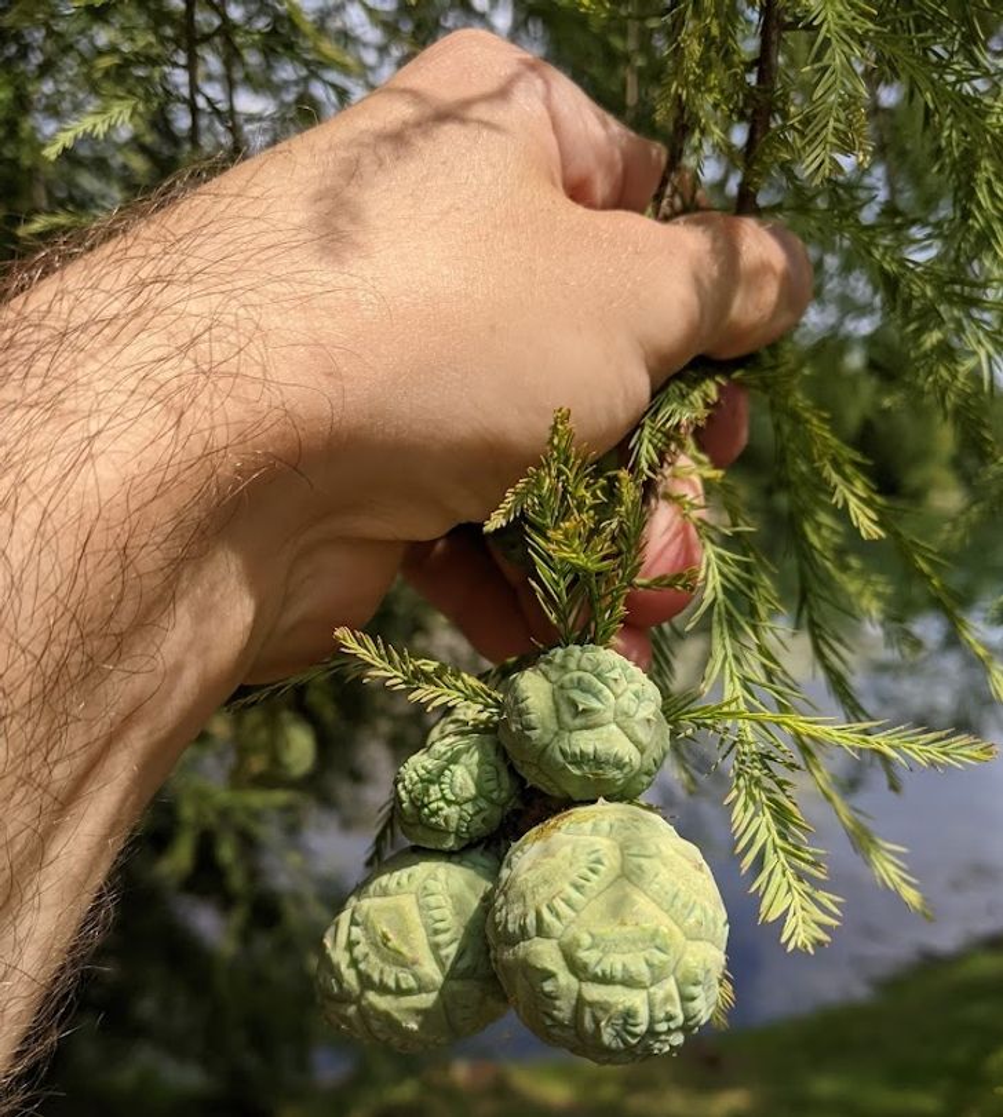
Determine the physical width of the green conifer cone at pixel (609, 933). Use cm. Leave out the unit.
Answer:
3.0
From where this photo was taken, how far away is the green conifer cone at pixel (609, 933), in cm? Leave out the unit.
Answer:
20.1
